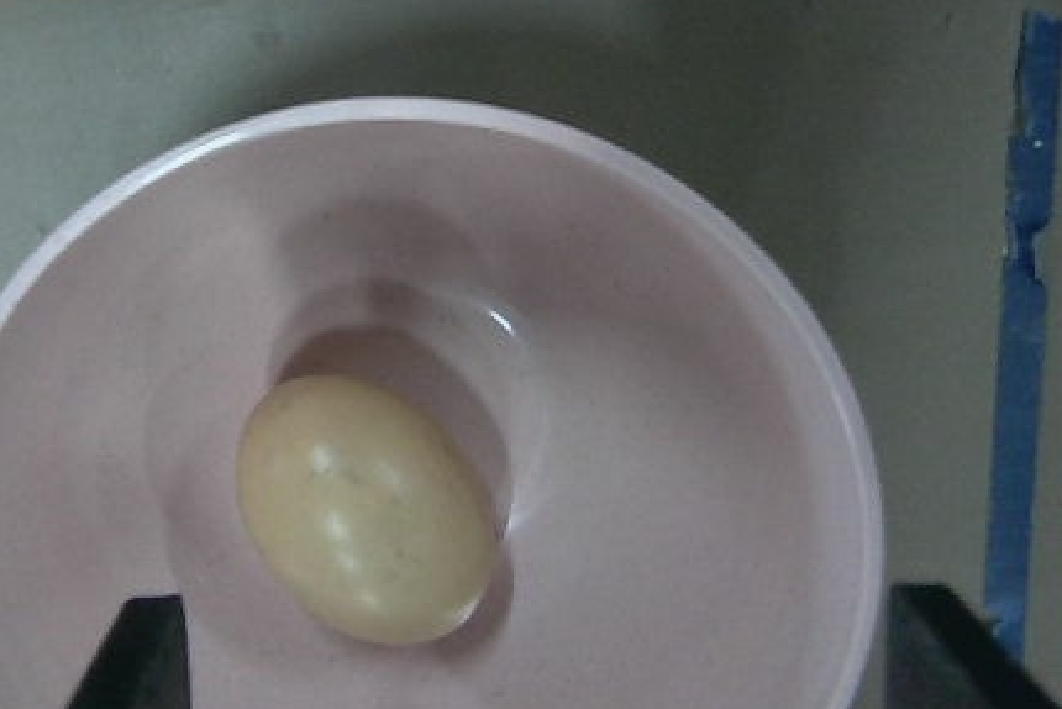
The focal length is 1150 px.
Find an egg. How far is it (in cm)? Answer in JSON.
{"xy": [364, 505], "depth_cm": 21.3}
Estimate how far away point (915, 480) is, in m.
0.25
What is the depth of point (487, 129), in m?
0.17
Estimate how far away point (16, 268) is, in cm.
24.4
